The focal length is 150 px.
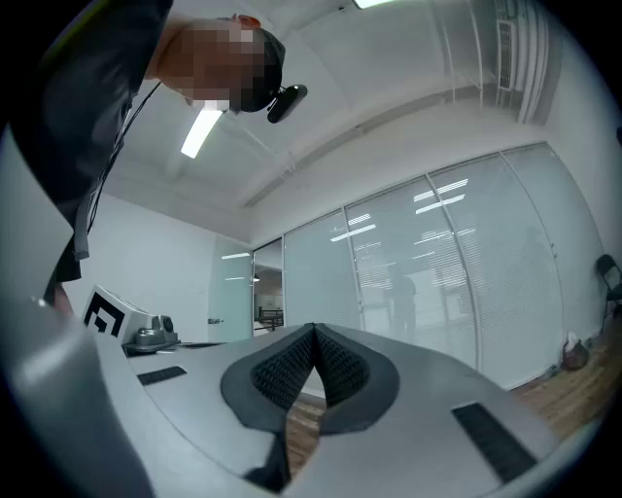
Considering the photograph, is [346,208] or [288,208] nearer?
[346,208]

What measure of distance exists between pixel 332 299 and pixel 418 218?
1279 millimetres

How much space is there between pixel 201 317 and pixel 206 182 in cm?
241.9

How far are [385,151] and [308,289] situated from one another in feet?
7.02

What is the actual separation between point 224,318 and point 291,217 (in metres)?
2.02

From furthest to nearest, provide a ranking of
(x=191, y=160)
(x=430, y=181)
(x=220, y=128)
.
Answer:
(x=191, y=160) → (x=220, y=128) → (x=430, y=181)

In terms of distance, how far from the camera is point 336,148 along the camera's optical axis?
2161 millimetres

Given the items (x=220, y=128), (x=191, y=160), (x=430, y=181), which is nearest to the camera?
(x=430, y=181)

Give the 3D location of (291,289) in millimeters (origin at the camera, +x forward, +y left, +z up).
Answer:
(2057, 328, -528)

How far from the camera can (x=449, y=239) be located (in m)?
1.09

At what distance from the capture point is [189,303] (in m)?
1.71

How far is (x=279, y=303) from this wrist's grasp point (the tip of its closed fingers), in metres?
2.96

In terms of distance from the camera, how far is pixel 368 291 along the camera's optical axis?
1.45 metres

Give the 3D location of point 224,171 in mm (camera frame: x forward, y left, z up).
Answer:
(2217, 1624, 1461)

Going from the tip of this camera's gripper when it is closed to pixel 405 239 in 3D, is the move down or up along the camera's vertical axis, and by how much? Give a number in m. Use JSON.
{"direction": "up", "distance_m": 0.182}

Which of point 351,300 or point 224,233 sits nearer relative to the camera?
point 351,300

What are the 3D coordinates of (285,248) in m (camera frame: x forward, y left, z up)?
(2.318, 0.459, 0.064)

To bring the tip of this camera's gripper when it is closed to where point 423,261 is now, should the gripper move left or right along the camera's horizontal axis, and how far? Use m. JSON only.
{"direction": "right", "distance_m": 1.041}

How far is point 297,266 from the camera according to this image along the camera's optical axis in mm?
2071

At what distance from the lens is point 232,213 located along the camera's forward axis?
281.7 centimetres

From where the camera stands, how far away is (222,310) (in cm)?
209.4

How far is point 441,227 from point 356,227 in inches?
36.00

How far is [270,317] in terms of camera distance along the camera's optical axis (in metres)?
2.83

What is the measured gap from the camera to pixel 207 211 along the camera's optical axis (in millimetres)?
2349

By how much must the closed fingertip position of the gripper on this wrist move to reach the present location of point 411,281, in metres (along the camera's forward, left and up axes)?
(1.123, -0.929, -0.221)

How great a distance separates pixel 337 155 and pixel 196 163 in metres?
2.40

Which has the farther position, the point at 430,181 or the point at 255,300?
the point at 255,300
